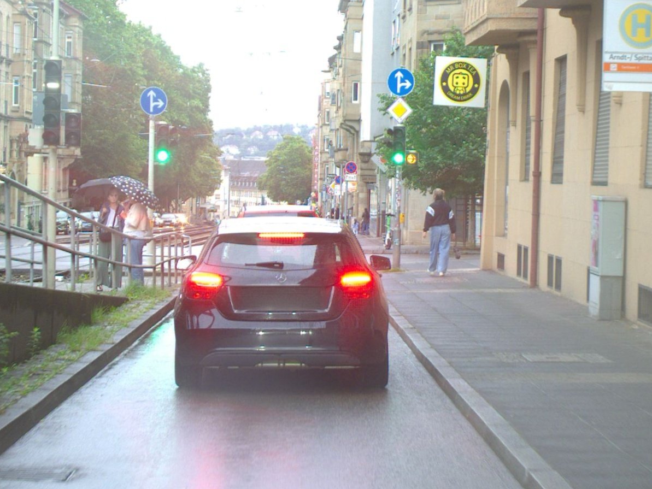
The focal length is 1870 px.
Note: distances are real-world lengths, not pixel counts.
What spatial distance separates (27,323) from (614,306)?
32.6ft

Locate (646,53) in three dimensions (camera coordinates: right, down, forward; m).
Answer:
(3.12, -1.85, 18.22)

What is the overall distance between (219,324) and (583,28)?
15.3 meters

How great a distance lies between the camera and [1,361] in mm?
13997

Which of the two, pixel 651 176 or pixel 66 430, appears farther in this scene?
pixel 651 176

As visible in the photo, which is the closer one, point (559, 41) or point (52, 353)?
point (52, 353)

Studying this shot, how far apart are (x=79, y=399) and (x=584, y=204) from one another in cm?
1496

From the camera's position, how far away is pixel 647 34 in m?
18.2

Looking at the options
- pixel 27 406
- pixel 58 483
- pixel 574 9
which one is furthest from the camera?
pixel 574 9

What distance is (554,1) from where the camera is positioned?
25.7m

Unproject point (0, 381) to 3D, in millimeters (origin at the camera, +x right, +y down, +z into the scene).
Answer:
(-2416, 1011, 13891)

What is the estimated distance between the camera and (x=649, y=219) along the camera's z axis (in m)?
22.5

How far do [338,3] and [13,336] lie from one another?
25.8 meters

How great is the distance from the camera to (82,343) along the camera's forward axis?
18146 mm

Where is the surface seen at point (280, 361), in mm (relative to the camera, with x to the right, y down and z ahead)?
(-362, 922, 14805)

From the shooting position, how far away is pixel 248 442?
12306 millimetres

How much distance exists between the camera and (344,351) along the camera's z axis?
14.7 m

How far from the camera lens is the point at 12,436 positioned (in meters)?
11.3

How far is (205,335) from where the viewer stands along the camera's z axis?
48.4 ft

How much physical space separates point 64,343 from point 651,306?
7.89m

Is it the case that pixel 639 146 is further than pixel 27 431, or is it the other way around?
pixel 639 146

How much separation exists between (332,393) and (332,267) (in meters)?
0.99

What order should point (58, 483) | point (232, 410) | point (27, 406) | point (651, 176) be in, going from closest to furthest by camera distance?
point (58, 483) → point (27, 406) → point (232, 410) → point (651, 176)
